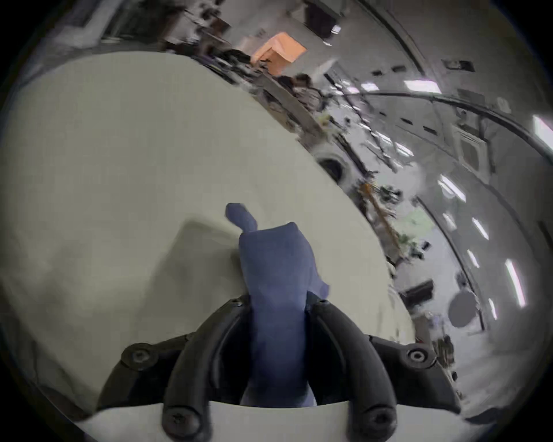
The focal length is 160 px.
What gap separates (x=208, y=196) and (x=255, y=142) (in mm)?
301

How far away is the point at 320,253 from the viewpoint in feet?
1.385

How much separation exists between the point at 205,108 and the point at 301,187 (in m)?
0.387

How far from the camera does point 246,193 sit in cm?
30.8

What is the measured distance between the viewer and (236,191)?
0.955 feet

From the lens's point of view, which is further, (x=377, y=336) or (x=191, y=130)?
(x=377, y=336)

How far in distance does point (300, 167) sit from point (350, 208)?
57.5 cm

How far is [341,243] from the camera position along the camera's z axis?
0.583m

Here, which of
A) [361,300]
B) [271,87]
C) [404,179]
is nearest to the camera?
[361,300]

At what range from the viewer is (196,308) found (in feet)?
0.509

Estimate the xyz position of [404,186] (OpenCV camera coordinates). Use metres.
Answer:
(5.405, -1.512, 5.478)

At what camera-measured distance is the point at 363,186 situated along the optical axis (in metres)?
1.683

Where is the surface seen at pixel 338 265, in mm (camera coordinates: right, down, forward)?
(190, 135, 472)

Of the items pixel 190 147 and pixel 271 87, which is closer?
pixel 190 147

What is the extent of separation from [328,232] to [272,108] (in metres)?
1.908

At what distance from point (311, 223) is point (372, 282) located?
0.516 m

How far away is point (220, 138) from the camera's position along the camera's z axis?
32.5 centimetres

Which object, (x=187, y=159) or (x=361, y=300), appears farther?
(x=361, y=300)

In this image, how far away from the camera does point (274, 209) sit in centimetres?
35.7

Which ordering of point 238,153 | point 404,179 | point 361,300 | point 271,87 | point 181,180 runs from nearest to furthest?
point 181,180 < point 238,153 < point 361,300 < point 271,87 < point 404,179

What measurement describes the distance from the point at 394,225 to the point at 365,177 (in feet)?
14.658

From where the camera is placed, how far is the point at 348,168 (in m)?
1.534

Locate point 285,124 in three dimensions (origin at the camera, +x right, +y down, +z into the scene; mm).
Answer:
(107, -1199, 1786)
